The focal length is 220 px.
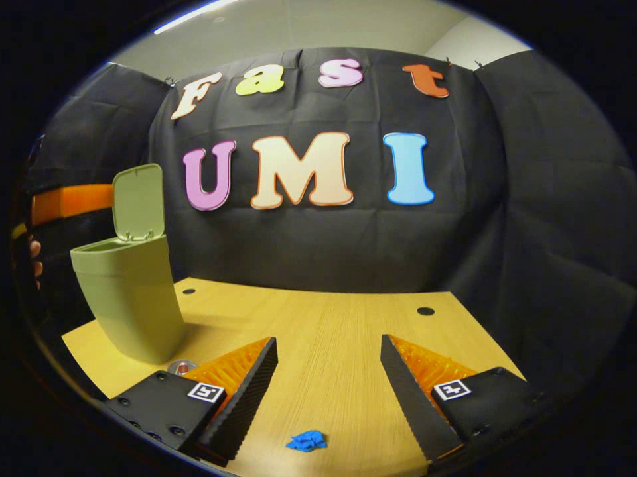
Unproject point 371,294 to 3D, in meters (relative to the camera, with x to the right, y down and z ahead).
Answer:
(0.188, 0.227, 0.718)

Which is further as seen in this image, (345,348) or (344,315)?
(344,315)

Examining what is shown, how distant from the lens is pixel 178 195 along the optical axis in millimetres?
800

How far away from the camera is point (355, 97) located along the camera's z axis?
65.8 centimetres

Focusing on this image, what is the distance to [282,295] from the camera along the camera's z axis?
2.350ft

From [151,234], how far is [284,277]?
0.50 m

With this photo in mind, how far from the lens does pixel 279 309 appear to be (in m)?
0.62

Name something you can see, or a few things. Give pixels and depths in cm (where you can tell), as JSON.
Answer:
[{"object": "green bin", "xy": [130, 305]}, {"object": "wooden table", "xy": [330, 331], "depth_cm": 50.3}]

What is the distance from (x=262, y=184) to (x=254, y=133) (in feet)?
0.83

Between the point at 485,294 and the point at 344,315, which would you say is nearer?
the point at 344,315

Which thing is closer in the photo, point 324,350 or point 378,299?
point 324,350

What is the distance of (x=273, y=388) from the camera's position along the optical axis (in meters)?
0.30

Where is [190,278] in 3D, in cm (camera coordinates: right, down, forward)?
(-60.4, 20.7, 84.7)

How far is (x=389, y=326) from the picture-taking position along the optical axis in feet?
1.66

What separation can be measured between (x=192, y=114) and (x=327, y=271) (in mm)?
1071

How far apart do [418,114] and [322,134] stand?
0.40 meters

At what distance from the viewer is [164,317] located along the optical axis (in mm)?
359

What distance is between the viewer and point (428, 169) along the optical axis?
2.116 feet
